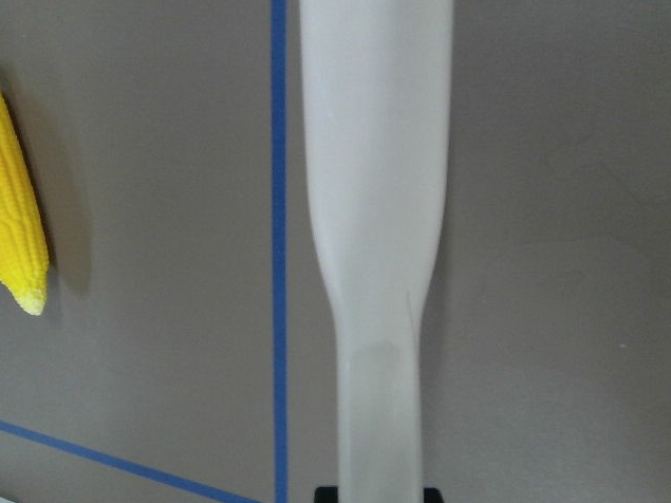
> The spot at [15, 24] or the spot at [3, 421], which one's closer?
the spot at [15, 24]
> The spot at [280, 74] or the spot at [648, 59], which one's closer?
the spot at [648, 59]
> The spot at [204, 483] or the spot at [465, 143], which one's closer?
the spot at [465, 143]
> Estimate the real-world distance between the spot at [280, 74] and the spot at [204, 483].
308 mm
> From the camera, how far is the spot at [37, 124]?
377 mm
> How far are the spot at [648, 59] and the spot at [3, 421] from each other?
576 mm
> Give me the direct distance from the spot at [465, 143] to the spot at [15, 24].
348 mm
